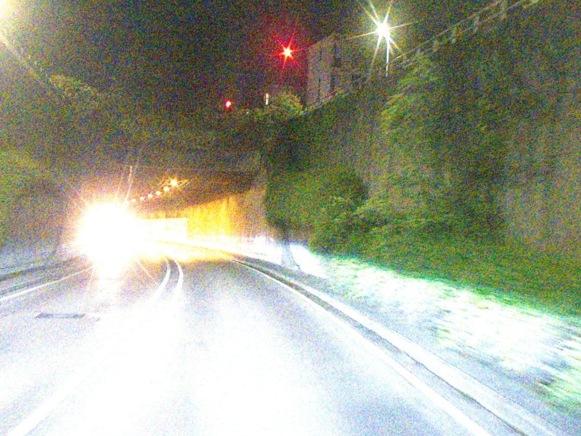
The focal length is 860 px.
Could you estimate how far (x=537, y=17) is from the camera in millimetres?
12832

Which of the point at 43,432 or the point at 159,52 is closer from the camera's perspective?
the point at 43,432

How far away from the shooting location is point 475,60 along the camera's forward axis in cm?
1575

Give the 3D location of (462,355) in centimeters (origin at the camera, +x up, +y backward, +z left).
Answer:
(-157, -1035, -206)

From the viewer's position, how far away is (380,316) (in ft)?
50.1

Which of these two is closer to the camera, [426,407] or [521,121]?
[426,407]

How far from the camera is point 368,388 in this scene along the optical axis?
856cm

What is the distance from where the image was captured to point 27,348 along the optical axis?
34.9 ft

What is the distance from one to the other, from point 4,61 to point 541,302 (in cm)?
2298

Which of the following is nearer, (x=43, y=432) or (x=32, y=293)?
(x=43, y=432)

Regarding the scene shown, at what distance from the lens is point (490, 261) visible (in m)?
10.7

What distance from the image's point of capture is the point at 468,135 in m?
15.9

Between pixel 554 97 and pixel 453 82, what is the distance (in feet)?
18.0

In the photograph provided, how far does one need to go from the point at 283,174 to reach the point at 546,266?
2985 cm

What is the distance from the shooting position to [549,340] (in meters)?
8.03

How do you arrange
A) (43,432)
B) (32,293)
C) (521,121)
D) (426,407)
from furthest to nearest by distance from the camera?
1. (32,293)
2. (521,121)
3. (426,407)
4. (43,432)

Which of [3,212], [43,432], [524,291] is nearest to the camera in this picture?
[43,432]

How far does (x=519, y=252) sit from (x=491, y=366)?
2167 millimetres

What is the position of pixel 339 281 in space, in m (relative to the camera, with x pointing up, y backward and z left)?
(-1.43, -20.52, -1.16)

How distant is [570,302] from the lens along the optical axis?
7.83 meters

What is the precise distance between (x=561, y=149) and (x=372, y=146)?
13969 mm

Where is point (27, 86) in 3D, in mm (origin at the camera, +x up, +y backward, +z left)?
(4569, -31465, 9595)

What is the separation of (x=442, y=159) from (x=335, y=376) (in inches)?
366
